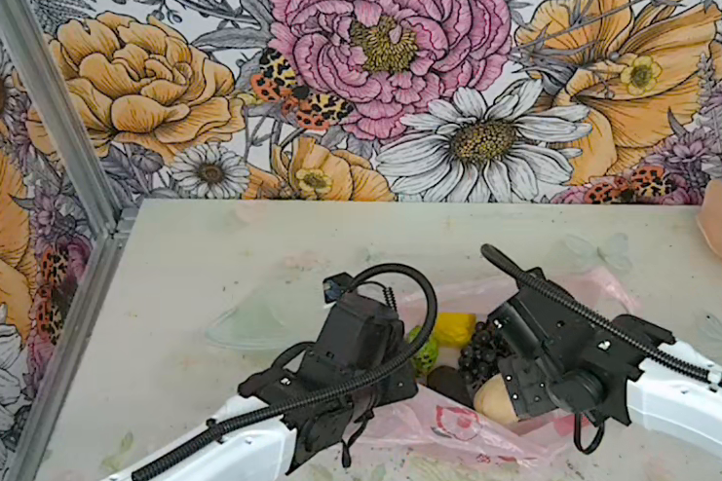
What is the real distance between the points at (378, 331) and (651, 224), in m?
0.725
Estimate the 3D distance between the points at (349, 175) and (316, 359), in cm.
61.3
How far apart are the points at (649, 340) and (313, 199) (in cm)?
78.7
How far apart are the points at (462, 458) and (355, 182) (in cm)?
54.5
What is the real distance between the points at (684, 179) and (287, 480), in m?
0.800
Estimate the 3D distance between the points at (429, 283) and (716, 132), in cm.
67.7
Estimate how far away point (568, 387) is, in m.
0.620
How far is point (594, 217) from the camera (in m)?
1.285
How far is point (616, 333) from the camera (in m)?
0.569
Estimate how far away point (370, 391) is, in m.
0.725
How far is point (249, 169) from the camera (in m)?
1.216
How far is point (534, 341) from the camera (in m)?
0.674
